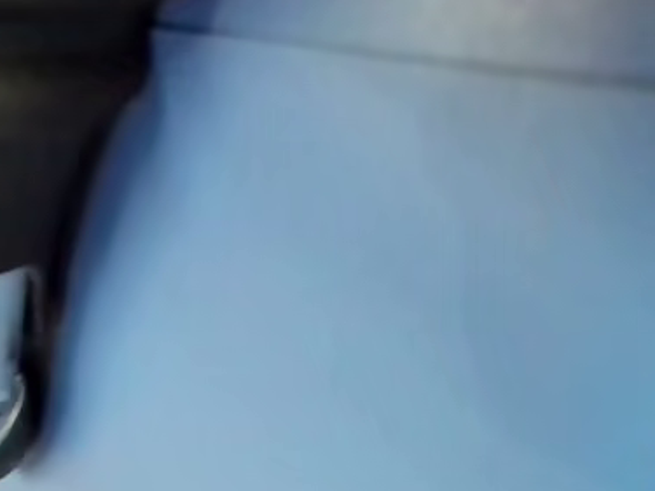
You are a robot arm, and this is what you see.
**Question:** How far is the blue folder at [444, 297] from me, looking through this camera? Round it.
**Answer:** 8 centimeters.

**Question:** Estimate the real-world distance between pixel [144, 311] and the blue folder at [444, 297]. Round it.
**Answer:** 5 centimeters.

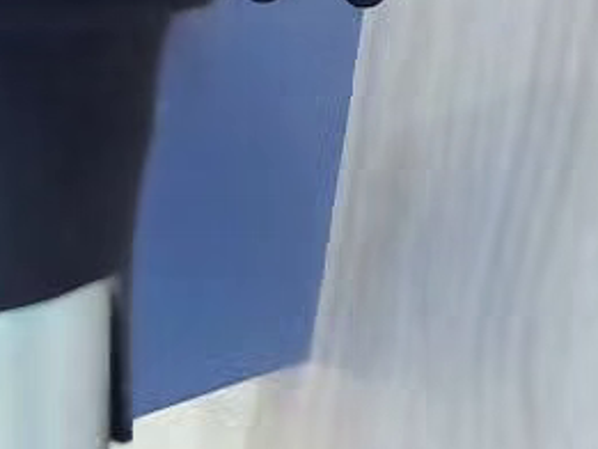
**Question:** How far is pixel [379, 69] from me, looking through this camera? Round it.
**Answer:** 32 centimeters.

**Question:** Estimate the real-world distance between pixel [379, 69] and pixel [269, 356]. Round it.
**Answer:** 14 centimeters.

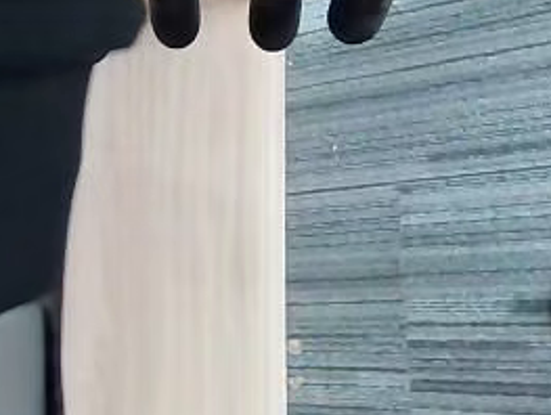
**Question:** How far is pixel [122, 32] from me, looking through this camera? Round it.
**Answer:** 6 centimeters.

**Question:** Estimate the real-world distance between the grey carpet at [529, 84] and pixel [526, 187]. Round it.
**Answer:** 10 centimeters.

